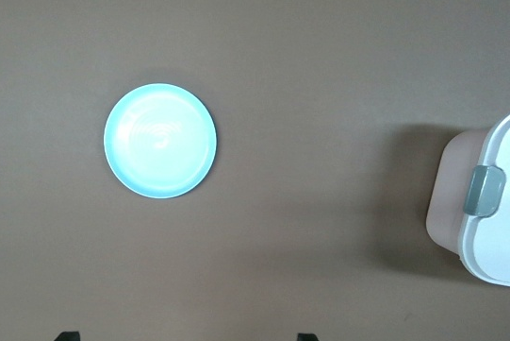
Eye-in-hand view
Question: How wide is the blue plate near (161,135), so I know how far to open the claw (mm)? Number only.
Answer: 184

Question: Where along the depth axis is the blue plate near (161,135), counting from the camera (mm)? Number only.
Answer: 606

